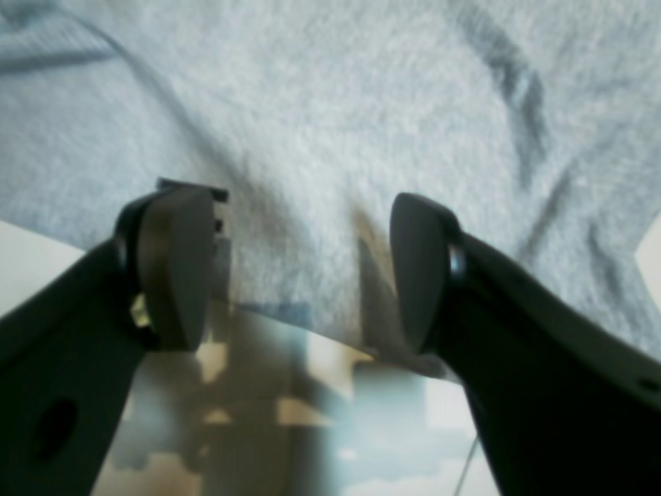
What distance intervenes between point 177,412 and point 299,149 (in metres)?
0.13

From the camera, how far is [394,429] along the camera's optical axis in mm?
171

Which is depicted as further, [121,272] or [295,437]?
[295,437]

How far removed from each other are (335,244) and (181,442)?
0.377 feet

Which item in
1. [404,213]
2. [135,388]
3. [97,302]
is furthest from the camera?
[135,388]

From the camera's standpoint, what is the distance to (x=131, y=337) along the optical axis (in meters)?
0.08

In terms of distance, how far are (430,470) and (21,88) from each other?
0.26 m

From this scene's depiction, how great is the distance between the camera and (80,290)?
6.8 cm

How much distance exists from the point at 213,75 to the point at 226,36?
2.0cm

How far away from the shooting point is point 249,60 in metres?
0.18

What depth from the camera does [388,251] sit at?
0.17 m

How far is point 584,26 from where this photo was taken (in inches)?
7.07

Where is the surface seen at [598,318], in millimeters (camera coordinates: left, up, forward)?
(-117, -31, 175)

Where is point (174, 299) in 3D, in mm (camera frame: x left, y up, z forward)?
(34, -11, 80)

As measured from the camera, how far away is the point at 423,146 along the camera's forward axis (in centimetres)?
17.7

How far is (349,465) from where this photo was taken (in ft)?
0.56

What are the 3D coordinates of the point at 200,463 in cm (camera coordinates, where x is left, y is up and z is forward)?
(5.9, -9.9, 16.7)

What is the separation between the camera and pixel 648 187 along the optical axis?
17.8 cm

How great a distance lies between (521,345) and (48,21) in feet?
0.79

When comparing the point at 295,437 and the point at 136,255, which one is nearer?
the point at 136,255

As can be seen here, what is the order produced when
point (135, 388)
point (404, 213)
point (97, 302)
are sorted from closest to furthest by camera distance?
point (97, 302) → point (404, 213) → point (135, 388)

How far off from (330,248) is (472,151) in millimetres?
78
